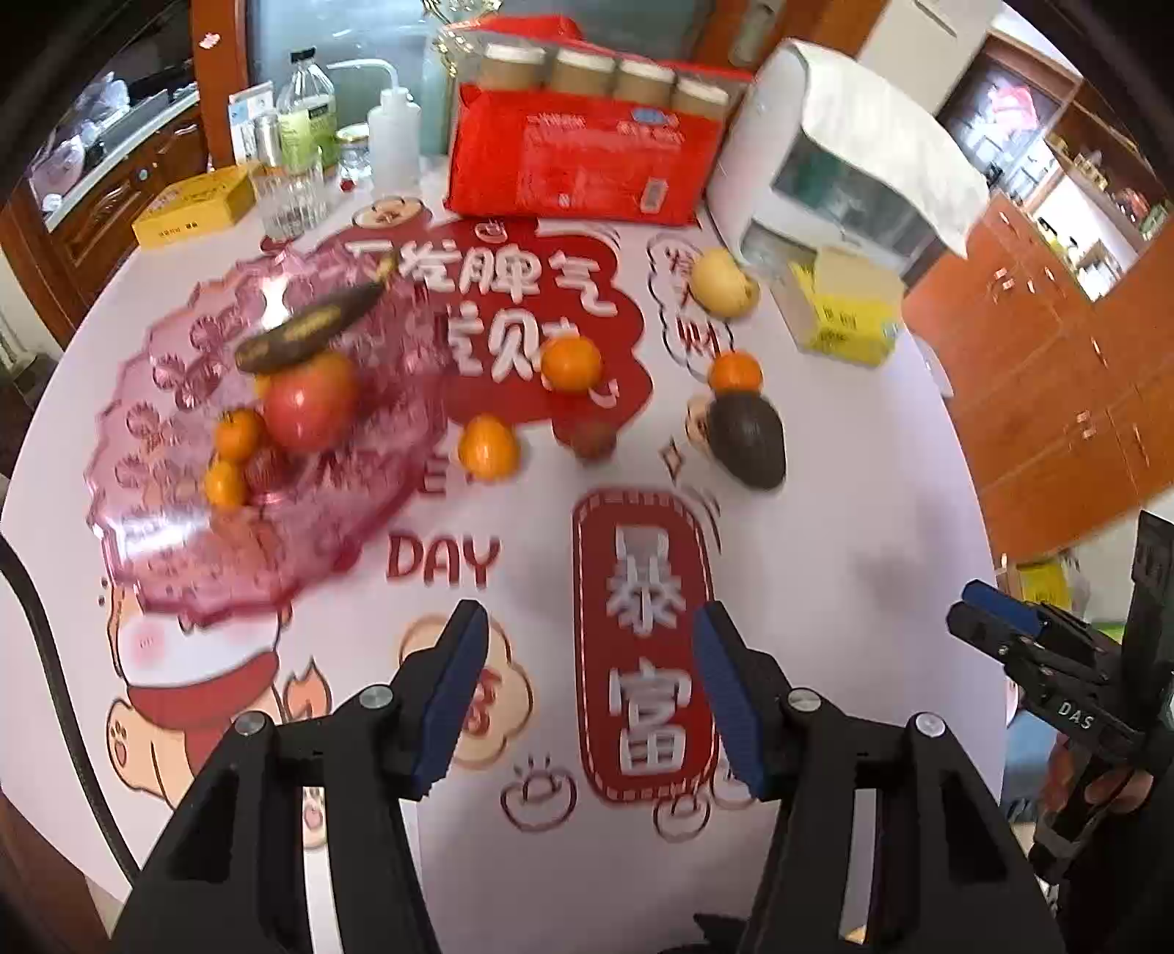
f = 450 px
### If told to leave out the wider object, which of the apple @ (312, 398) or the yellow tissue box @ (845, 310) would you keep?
the apple

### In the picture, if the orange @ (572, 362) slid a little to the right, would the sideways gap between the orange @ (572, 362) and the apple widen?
yes

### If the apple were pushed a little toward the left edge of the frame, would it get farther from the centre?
yes

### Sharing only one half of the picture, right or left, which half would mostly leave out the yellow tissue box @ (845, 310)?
left

